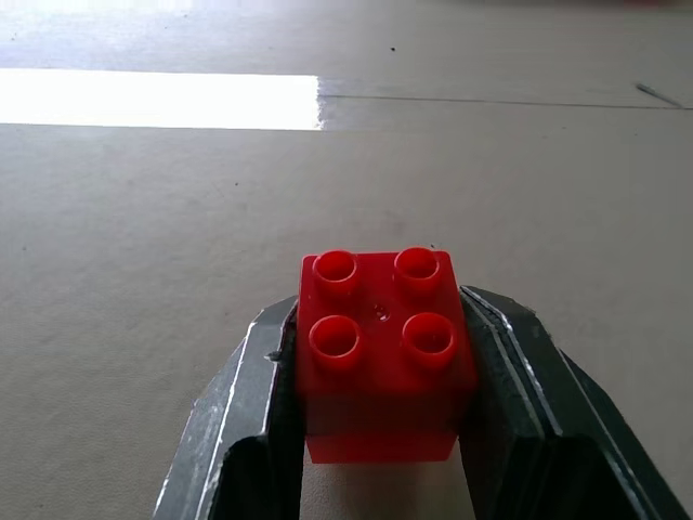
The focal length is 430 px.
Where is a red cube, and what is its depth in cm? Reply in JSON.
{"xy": [379, 346], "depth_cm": 7.3}
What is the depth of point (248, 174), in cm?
16.2
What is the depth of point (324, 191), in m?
0.156
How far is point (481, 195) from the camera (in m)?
0.154
